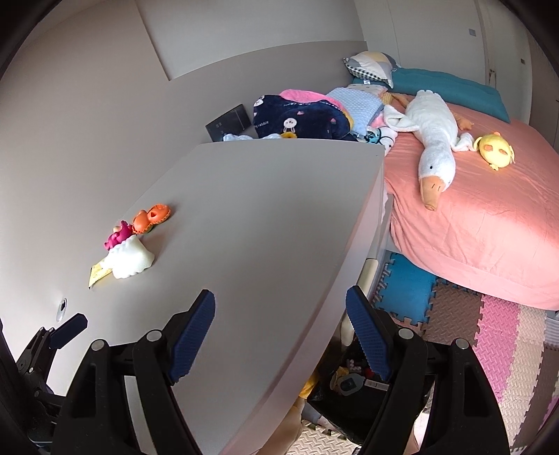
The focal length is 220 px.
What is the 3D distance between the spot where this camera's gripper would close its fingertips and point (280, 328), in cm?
5.4

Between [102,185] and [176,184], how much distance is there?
194 mm

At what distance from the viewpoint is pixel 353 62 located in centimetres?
115.3

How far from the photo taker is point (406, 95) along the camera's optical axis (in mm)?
1097

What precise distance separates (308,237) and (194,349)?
6.42 inches

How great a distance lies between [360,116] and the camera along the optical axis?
67.9cm

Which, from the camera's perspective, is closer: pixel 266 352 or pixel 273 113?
pixel 266 352

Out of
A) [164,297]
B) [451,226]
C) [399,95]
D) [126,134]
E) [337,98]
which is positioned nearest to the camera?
[164,297]

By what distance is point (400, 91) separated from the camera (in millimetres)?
1155

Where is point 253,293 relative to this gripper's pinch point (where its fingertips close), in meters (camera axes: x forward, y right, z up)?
(0.065, -0.027, -0.017)

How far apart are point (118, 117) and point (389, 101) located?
56.43 inches

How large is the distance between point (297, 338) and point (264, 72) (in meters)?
0.859

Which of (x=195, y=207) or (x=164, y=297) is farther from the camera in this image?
(x=195, y=207)

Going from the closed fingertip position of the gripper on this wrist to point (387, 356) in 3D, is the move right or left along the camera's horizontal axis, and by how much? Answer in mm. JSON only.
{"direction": "right", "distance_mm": 39}

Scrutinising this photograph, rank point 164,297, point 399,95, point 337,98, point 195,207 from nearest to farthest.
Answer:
1. point 164,297
2. point 195,207
3. point 337,98
4. point 399,95

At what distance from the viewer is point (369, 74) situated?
116.9cm

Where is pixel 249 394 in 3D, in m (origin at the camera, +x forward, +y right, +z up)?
(0.133, -0.025, -0.124)

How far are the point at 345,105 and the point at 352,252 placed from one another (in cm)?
78.4

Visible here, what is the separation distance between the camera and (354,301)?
103mm

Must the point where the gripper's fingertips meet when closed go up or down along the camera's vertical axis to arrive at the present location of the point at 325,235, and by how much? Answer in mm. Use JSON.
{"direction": "up", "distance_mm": 38}

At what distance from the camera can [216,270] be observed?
8.84 inches

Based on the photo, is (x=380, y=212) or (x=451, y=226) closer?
(x=380, y=212)

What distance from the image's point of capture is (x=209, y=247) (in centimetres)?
25.1

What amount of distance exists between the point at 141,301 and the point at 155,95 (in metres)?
0.482

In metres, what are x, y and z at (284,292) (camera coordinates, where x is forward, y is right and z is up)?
(0.187, 0.003, -0.050)

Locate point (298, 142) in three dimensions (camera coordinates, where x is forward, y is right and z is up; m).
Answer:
(0.365, 0.033, 0.172)

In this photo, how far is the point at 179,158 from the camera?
50.8 centimetres
